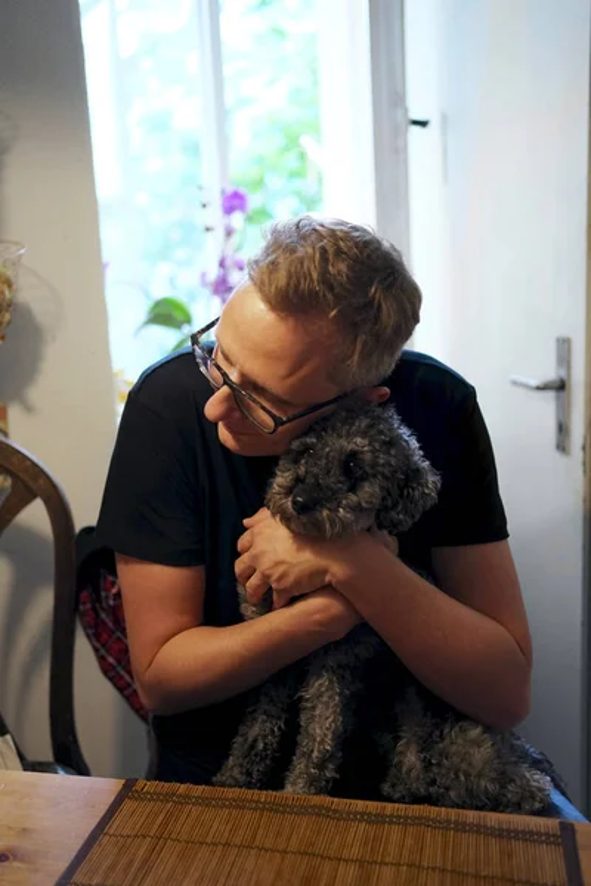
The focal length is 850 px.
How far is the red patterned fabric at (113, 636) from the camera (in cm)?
143.5
